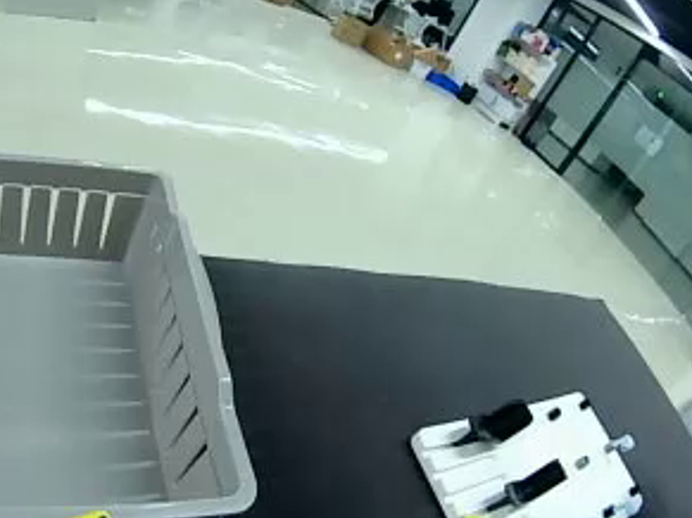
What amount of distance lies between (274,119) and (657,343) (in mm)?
2881

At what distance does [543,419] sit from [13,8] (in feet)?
12.89

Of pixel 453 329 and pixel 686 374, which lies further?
pixel 686 374

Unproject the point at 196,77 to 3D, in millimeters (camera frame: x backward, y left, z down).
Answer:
(-2862, 888, -1151)

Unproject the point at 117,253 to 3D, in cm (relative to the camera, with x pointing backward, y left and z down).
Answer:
(-35.8, 17.4, -0.9)

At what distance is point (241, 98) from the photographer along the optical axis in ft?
9.35

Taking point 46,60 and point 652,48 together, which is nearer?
point 46,60

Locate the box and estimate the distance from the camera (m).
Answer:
(208, 357), 0.238 m

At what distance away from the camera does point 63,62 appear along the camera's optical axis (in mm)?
2325

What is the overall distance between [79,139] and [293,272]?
5.930 feet

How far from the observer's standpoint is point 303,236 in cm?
193.3

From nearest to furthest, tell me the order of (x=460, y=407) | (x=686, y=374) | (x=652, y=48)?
(x=460, y=407)
(x=686, y=374)
(x=652, y=48)

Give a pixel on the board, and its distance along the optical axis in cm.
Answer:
(588, 483), 42.3 cm

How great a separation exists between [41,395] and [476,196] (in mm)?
3297

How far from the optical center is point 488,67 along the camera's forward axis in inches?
227.04

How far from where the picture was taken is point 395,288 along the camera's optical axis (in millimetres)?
513

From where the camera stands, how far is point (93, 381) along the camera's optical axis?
276 mm

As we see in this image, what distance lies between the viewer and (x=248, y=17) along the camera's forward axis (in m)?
4.61

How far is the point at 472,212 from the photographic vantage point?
9.912 ft
